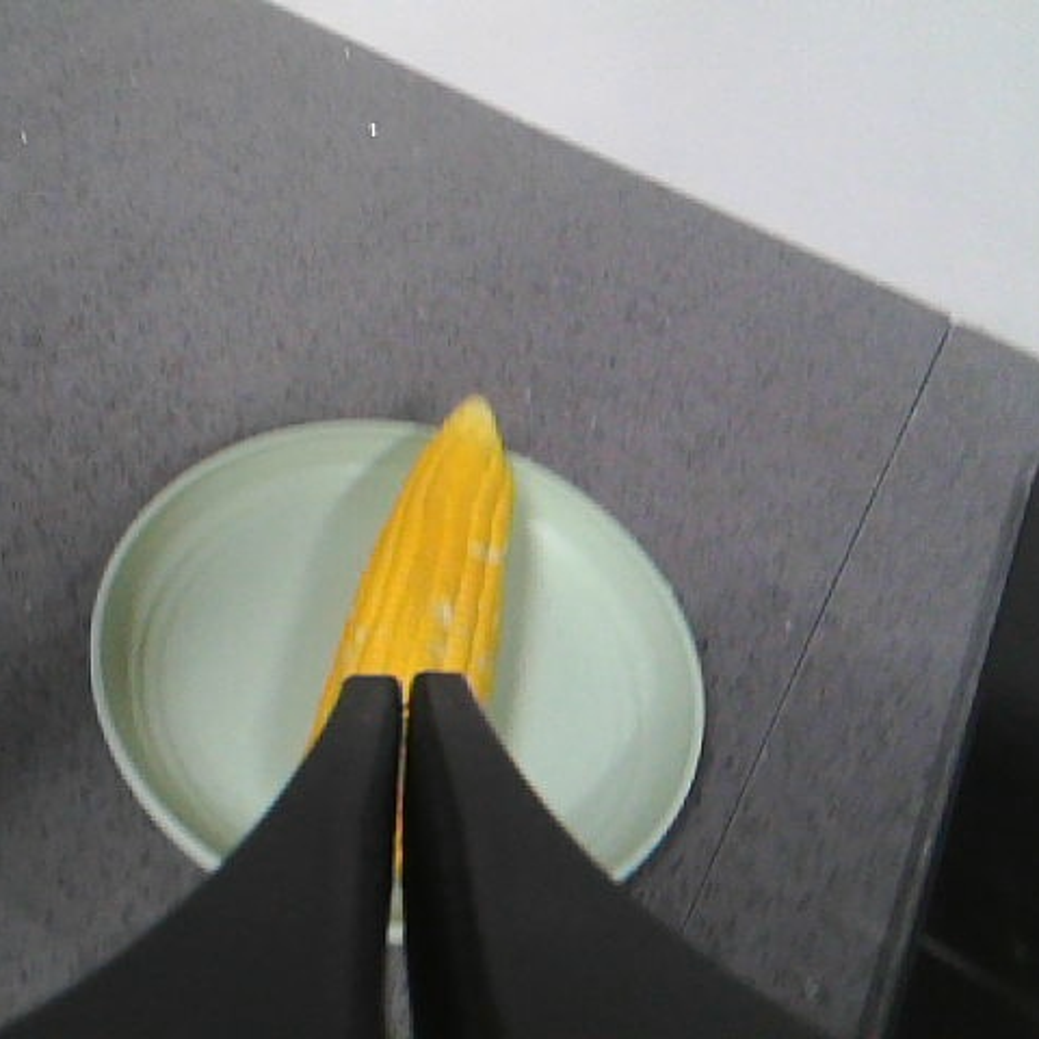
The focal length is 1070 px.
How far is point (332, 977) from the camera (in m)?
0.064
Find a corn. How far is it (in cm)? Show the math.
Pixel: (425, 615)
Edge pixels: (372, 558), (501, 601)
Size in pixels = sqrt((501 - 372)**2 + (601 - 558)**2) = 136 px
True size ~ 4.3 cm
Distance from the camera = focal length * true size / size in pixels = 1070 * 4.3 / 136 = 33.8 cm
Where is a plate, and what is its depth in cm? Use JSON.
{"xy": [228, 585], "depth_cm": 36.9}
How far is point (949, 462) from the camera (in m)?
0.503
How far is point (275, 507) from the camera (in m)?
0.392
